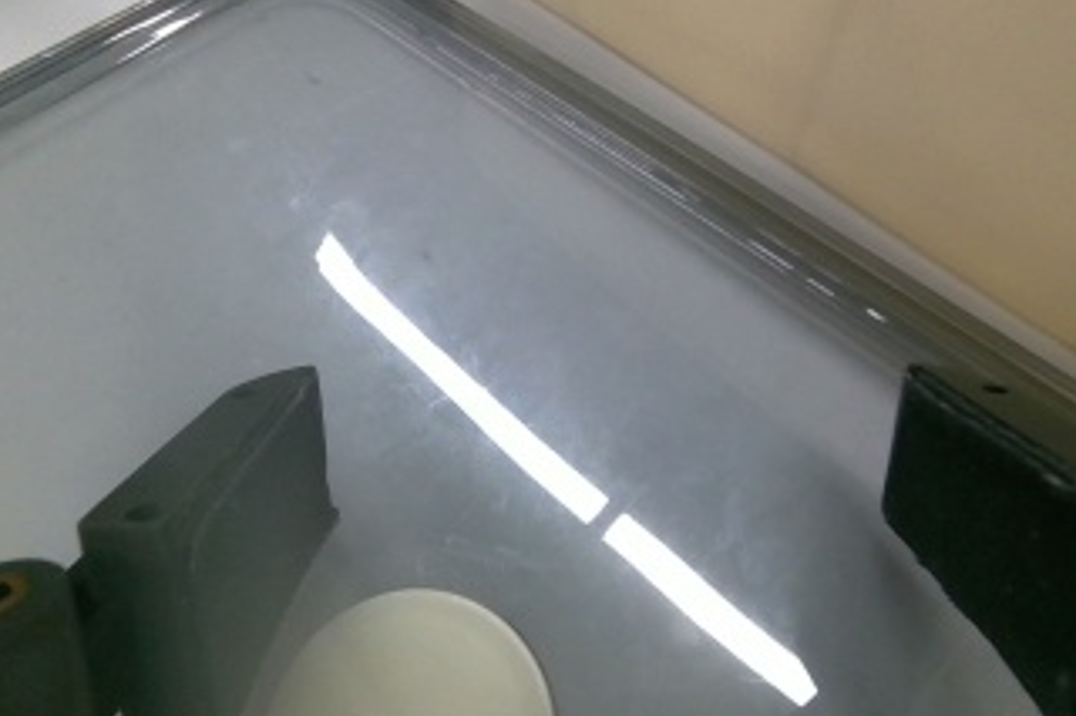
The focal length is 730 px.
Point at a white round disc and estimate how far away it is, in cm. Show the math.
Location: (411, 687)
Edge pixels: (284, 679), (543, 679)
Size in pixels = 543 - 284 = 259 px
Actual size ≈ 3.4 cm
Distance = focal length · actual size / size in pixels = 730 · 3.4 / 259 = 9.6 cm
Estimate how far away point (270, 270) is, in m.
0.128
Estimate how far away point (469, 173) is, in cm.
13.9
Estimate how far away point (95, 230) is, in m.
0.133
